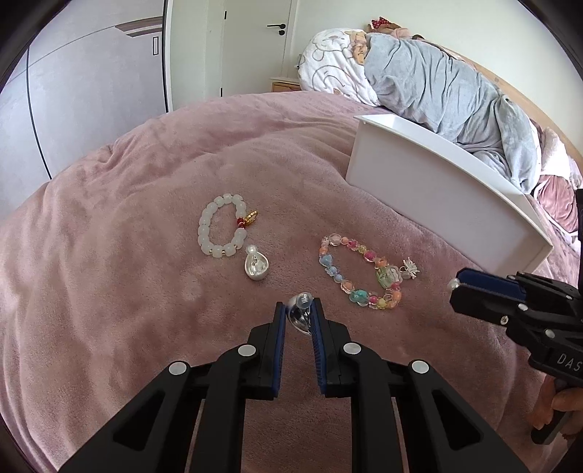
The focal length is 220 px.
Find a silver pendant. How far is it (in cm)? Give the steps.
Position in the image: (255, 261)
Endpoints: (244, 262), (268, 262)
Size in the image = 268 - 244 = 24 px
Physical size ≈ 1.9 cm
Depth = focal length × physical size / size in the image = 220 × 1.9 / 24 = 17.4 cm
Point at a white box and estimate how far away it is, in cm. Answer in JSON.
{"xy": [415, 171], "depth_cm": 21.5}
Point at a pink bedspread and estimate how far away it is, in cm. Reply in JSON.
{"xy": [110, 293], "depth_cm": 13.1}
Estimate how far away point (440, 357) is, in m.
0.14
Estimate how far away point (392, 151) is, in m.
0.22
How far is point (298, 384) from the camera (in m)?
0.12
